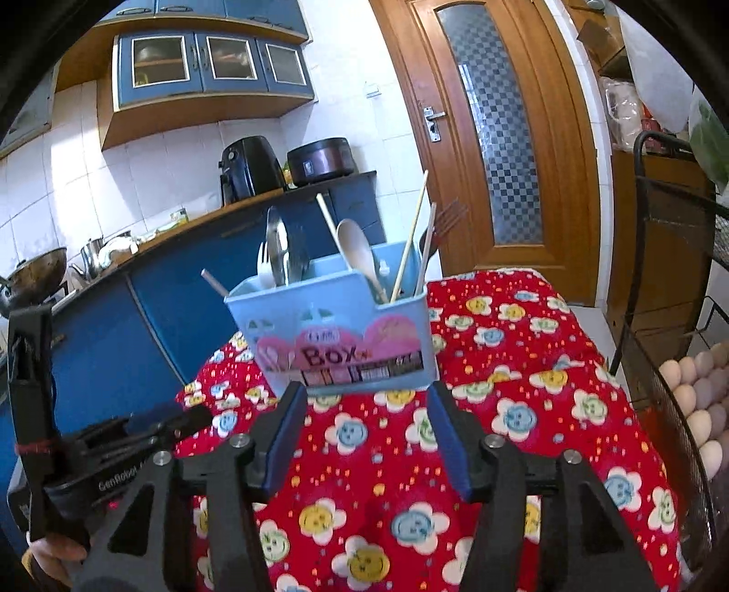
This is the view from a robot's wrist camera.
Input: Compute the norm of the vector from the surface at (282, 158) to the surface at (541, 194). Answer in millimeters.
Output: 1447 mm
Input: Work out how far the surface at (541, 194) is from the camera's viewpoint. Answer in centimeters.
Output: 101.1 cm
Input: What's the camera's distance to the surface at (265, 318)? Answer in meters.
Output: 0.251 m
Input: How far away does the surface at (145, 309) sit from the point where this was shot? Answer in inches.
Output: 20.1 in
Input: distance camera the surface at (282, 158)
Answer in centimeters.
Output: 145.9 cm
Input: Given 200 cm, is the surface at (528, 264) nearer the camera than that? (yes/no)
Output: yes
